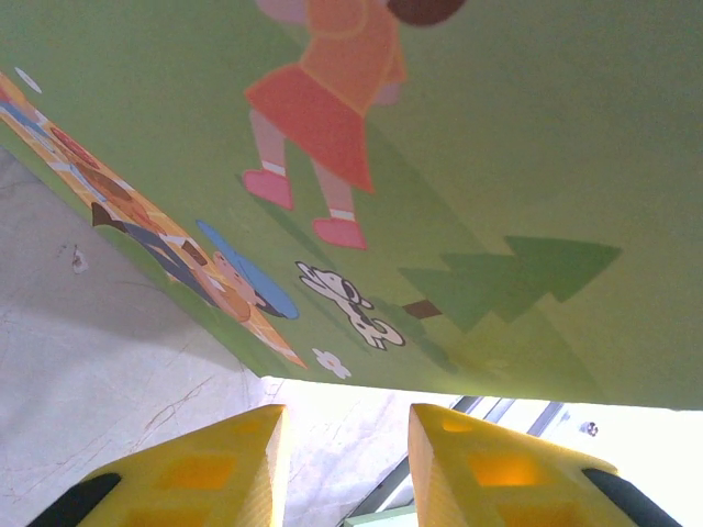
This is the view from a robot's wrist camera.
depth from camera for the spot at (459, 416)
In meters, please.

0.082 meters.

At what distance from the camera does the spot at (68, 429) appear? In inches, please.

6.3 inches.

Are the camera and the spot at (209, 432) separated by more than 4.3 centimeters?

Yes.

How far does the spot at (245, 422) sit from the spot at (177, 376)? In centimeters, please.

11.5 centimeters.

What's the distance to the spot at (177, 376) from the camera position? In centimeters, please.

18.2 centimeters.

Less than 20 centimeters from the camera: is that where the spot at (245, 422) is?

Yes.

